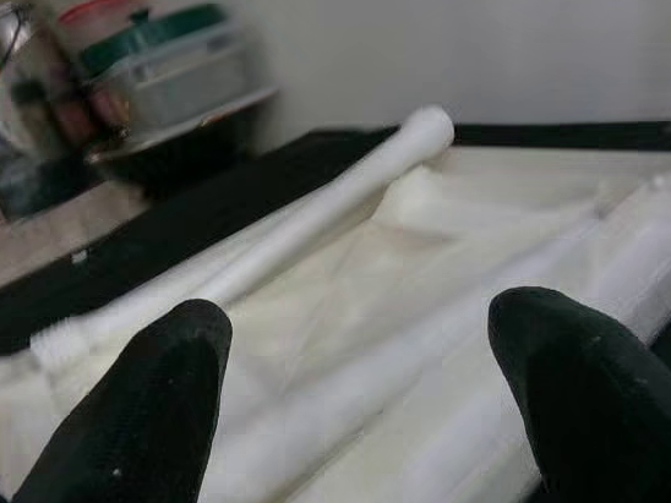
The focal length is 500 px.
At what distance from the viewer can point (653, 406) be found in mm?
61

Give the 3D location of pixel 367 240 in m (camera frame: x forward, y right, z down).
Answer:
(0.434, 0.028, -0.009)

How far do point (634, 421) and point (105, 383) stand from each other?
0.228ft

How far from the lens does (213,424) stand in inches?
3.50

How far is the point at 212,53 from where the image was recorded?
0.871 meters

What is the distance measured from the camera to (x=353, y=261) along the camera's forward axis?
1.353 ft

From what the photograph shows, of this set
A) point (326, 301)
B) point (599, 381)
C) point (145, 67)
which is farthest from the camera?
point (145, 67)

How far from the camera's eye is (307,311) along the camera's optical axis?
0.363 m

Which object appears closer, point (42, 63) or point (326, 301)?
point (326, 301)

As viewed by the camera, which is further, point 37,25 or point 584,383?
point 37,25

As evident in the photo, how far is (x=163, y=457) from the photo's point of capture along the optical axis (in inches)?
2.63

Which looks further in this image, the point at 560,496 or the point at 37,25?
the point at 37,25

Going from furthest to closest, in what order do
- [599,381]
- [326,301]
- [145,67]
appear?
[145,67] > [326,301] > [599,381]

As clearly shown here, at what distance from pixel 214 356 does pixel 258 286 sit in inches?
13.10

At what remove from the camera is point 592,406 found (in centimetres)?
6.9

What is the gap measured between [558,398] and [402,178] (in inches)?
16.02

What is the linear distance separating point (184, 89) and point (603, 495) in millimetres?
907

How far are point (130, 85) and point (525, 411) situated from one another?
0.884 meters

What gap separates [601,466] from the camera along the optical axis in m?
0.068

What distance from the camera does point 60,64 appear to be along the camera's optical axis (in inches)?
36.59

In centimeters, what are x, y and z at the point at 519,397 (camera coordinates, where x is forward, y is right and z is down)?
(9.3, 3.4, 2.7)

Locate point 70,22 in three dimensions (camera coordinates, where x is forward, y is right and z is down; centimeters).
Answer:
(90.5, -48.0, -41.5)
